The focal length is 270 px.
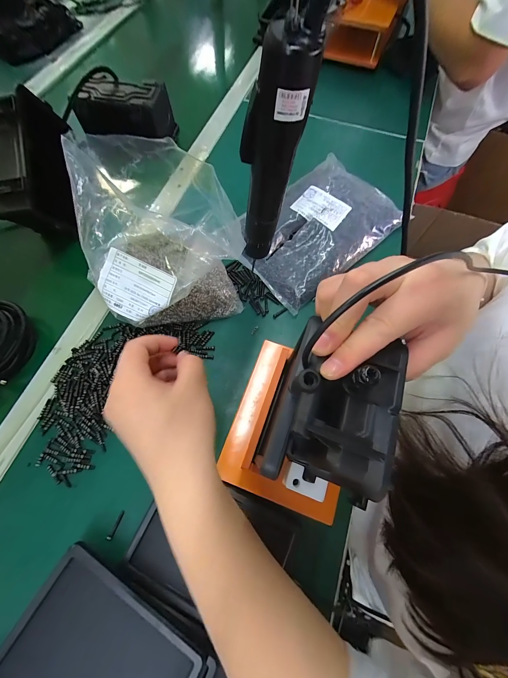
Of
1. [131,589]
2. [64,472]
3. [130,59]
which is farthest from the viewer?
[130,59]

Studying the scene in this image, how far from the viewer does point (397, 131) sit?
0.557 meters

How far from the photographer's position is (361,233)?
42.7 cm

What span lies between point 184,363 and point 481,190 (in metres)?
1.340

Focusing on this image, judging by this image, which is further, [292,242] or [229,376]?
[292,242]

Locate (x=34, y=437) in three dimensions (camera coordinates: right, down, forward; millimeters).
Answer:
(-269, 120, 326)

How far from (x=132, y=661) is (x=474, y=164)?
1.416 meters

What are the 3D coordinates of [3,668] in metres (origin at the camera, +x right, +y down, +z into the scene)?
(-0.216, 0.284, 0.230)

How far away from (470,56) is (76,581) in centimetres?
94.0

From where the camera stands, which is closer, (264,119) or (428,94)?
(264,119)

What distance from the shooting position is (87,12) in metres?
0.730

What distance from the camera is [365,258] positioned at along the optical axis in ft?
1.432

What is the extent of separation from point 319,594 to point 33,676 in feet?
0.860

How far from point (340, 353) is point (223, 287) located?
257 millimetres

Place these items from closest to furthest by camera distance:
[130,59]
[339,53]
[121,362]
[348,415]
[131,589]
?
[348,415] < [121,362] < [131,589] < [339,53] < [130,59]

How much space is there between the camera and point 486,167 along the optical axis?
0.930 meters

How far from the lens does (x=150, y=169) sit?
12.98 inches

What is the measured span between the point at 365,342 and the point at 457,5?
798mm

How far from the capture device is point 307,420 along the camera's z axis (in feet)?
0.487

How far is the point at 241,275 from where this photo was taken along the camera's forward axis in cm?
41.9

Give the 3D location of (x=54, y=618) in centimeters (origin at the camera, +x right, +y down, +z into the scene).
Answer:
(-18.6, 26.0, 24.8)

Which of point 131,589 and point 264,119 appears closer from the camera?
point 264,119

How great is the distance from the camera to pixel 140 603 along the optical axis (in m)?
0.246
